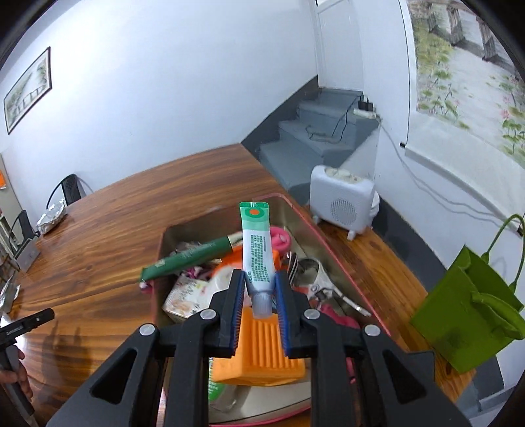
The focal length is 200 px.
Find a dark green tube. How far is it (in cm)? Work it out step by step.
Location: (194, 256)
Endpoints: (187, 247), (194, 266)
Span in the image = √((194 - 187)² + (266 - 247)²) = 20 px
Physical span ≈ 2.1 cm
Distance from the camera = focal length · physical span / span in the image = 200 · 2.1 / 20 = 21.0 cm
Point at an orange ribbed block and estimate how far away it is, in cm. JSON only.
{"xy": [262, 355], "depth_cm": 11.3}
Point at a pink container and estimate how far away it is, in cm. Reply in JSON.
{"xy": [328, 251], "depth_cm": 18.5}
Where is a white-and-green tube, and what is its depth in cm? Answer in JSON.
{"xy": [258, 250], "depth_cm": 12.9}
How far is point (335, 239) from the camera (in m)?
0.707
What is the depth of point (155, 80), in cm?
126.7
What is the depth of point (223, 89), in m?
1.480
